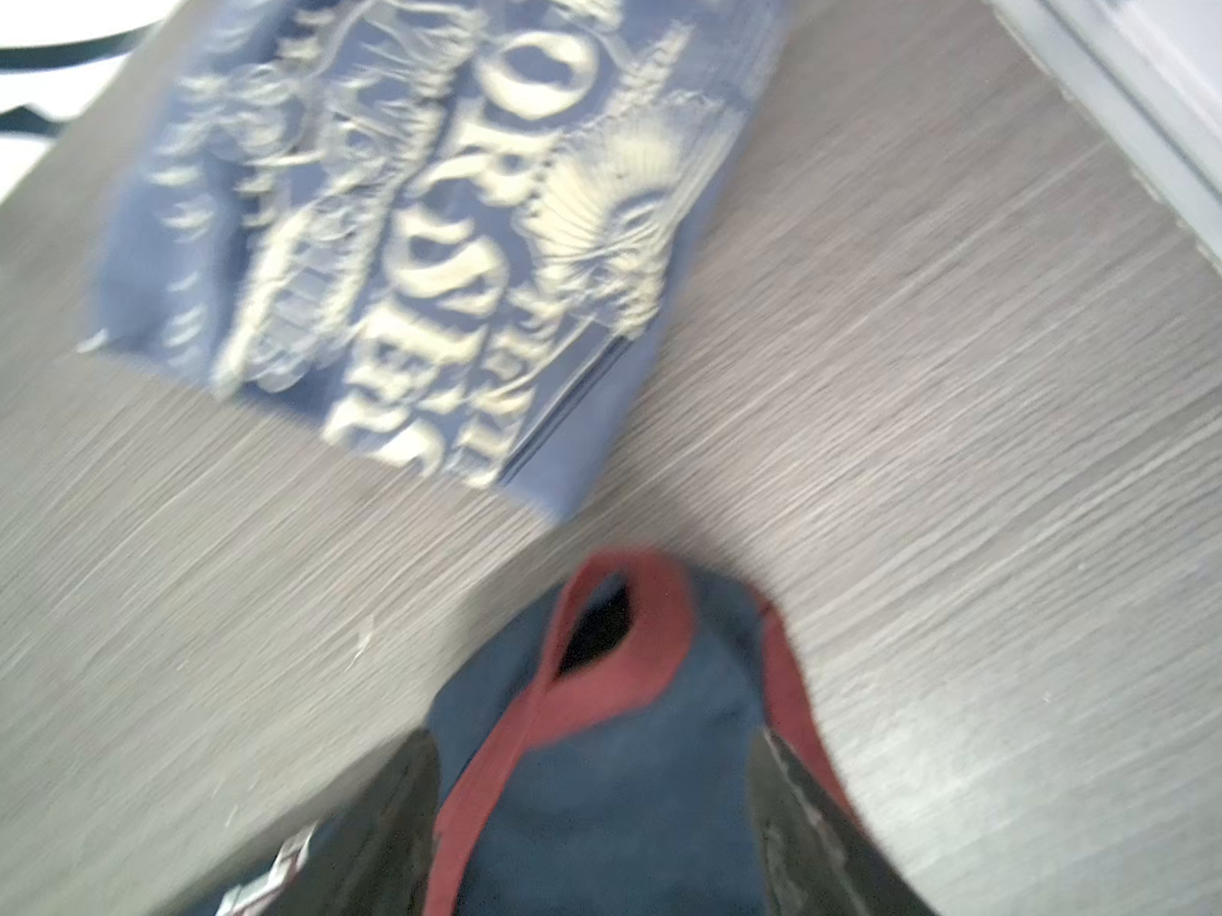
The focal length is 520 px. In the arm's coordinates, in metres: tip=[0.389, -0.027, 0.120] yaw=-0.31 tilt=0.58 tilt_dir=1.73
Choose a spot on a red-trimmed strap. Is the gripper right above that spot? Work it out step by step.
Red-trimmed strap: pixel (785, 695)
Going straight down, the gripper lands at: (682, 605)
Gap right in the image ≈ 0.037 m
Gap up in the image ≈ -0.027 m
Image right, in the arm's axes = (cos(yaw), sin(yaw)) = (cos(-0.31), sin(-0.31)) = (0.952, -0.305)
Image up, in the arm's axes = (-sin(yaw), cos(yaw)) = (0.305, 0.952)
Move = gap right × image right + gap up × image up = 0.037 × (0.952, -0.305) + (-0.027) × (0.305, 0.952) = (0.027, -0.037) m
Target = tip + move = (0.389, -0.027) + (0.027, -0.037) = (0.416, -0.064) m
Distance to move = √(0.027² + (-0.037)²) = 0.046 m
Lined up (within 0.02 m)? 0.046 ≥ 0.02, so no
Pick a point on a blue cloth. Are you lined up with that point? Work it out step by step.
Blue cloth: pixel (414, 207)
Going straight down, the gripper lands at: (682, 605)
Gap right in the image ≈ -0.084 m
Gap up in the image ≈ 0.135 m
Image right, in the arm's axes = (cos(yaw), sin(yaw)) = (cos(-0.31), sin(-0.31)) = (0.952, -0.305)
Image up, in the arm's axes = (-sin(yaw), cos(yaw)) = (0.305, 0.952)
Move = gap right × image right + gap up × image up = -0.084 × (0.952, -0.305) + 0.135 × (0.305, 0.952) = (-0.039, 0.154) m
Target = tip + move = (0.389, -0.027) + (-0.039, 0.154) = (0.350, 0.127) m
Distance to move = √((-0.039)² + 0.154²) = 0.159 m
Lined up (within 0.02 m)? 0.159 ≥ 0.02, so no
